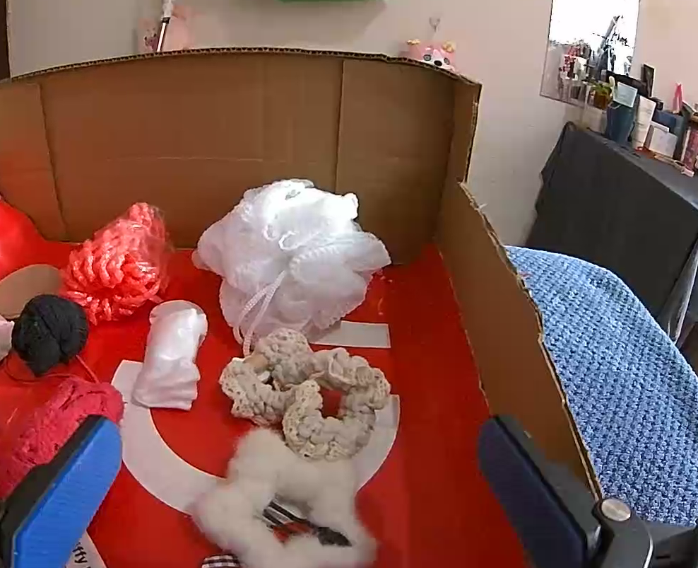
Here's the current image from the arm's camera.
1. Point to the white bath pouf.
(292, 255)
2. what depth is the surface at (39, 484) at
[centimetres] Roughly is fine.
6 cm
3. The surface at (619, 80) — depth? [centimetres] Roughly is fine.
94 cm
